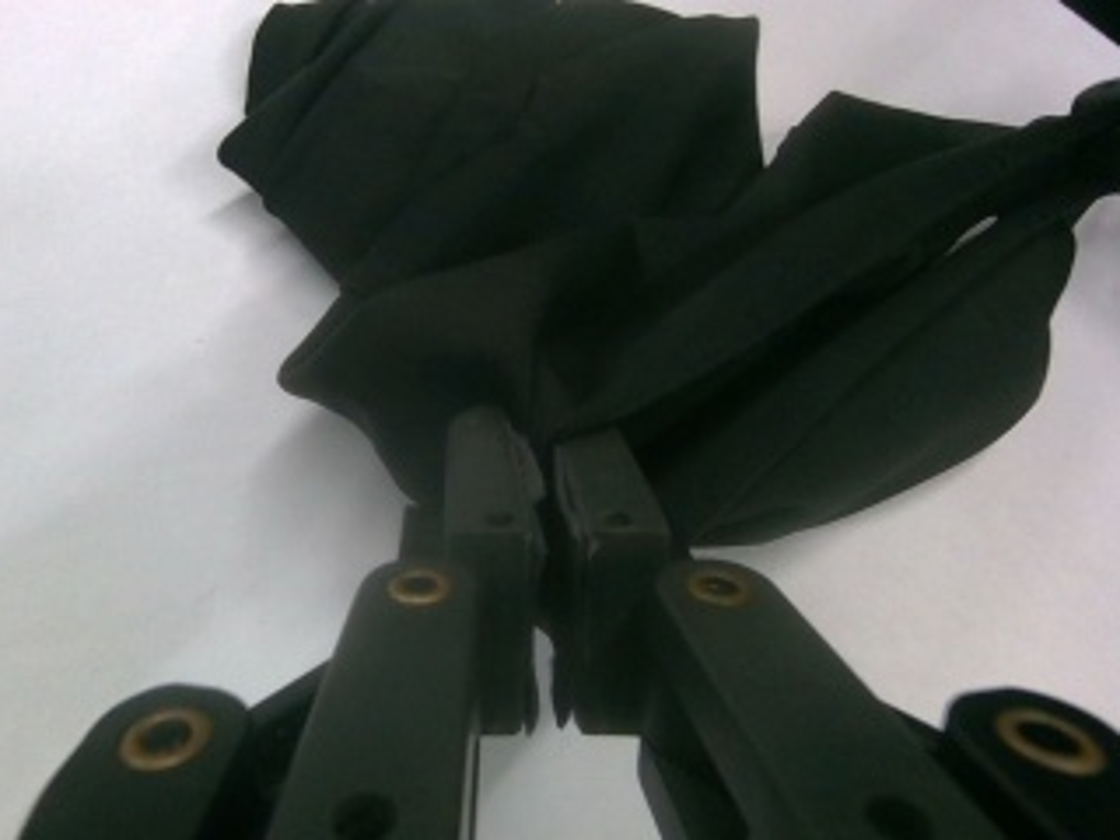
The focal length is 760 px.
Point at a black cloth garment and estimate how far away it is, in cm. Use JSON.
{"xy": [530, 159], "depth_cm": 16.8}
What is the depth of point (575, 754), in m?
0.149
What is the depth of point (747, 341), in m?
0.140
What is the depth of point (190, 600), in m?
0.141
